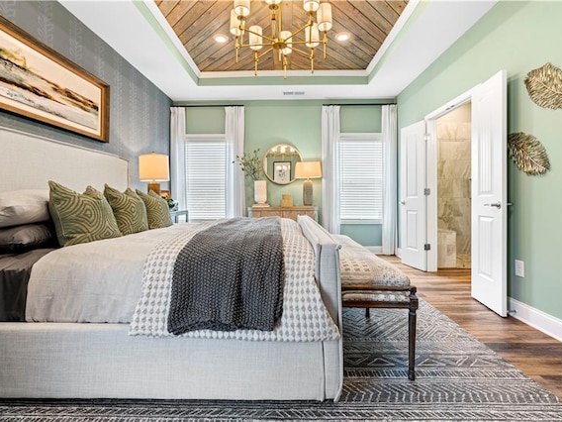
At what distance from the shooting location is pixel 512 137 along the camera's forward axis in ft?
8.90

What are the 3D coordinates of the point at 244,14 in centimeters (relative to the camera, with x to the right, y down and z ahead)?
(-29, -159, 259)

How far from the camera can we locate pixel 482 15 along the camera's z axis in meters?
3.03

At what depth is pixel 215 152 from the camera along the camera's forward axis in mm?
5449

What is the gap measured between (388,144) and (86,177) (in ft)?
14.5

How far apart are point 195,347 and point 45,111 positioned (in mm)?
2318

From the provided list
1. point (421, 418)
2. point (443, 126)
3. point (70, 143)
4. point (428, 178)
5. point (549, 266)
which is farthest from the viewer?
point (443, 126)

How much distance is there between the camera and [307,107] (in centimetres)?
542

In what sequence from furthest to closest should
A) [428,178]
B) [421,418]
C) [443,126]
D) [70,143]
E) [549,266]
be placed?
[443,126] > [428,178] > [70,143] > [549,266] > [421,418]

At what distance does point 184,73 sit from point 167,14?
2.89 ft

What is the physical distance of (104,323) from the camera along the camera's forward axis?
59.1 inches

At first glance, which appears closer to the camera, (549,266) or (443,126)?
(549,266)

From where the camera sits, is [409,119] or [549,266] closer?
[549,266]

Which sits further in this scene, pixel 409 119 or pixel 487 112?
pixel 409 119

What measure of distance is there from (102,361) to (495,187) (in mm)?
3106

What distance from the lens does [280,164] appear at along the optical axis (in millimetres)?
5442

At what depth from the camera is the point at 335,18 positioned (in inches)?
152

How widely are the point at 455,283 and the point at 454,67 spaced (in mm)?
2459

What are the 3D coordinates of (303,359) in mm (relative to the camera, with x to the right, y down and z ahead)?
(101, 673, 1455)

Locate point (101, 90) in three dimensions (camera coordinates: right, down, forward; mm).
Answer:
(-1835, -1228, 3281)

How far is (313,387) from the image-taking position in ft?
4.82

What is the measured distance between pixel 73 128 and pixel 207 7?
1987 millimetres

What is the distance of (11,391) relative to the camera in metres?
1.48
